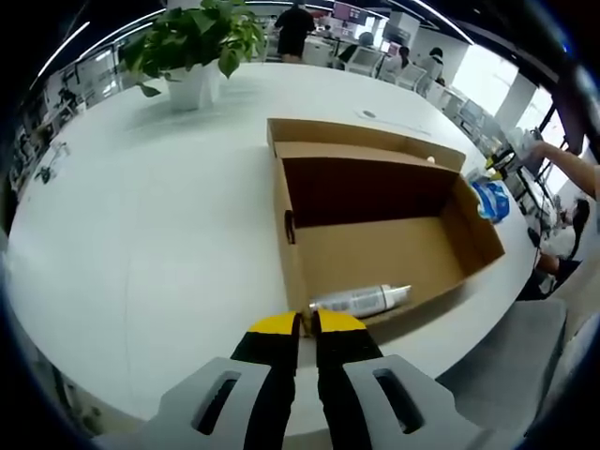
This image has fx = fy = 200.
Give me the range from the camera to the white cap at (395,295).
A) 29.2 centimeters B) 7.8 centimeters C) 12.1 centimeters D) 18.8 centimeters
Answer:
D)
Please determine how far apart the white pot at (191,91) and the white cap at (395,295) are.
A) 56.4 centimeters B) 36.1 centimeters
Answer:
A)
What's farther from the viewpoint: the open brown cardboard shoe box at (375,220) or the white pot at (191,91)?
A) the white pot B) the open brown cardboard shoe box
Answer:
A)
